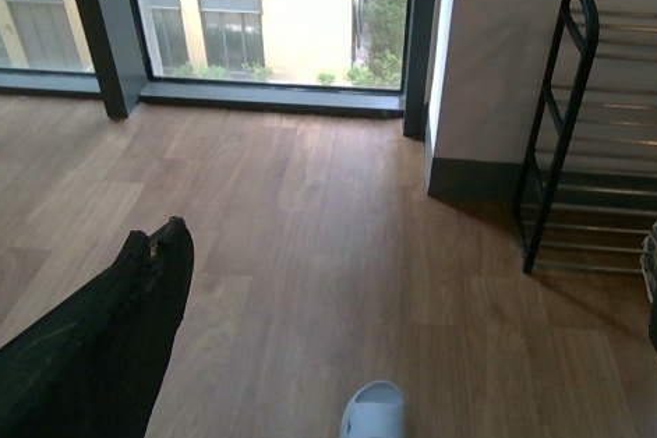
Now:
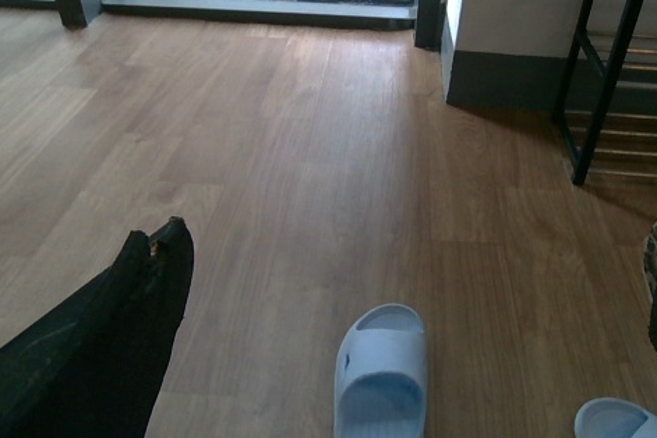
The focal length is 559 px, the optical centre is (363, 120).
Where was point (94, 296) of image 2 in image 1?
on the gripper
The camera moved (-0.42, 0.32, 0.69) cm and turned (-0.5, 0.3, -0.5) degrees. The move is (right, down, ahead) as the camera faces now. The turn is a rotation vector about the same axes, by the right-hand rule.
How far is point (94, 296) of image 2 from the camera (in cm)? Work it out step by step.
Same point in image 1: it moves with the camera, so can't triangulate
Depth ≈ 7.6 cm
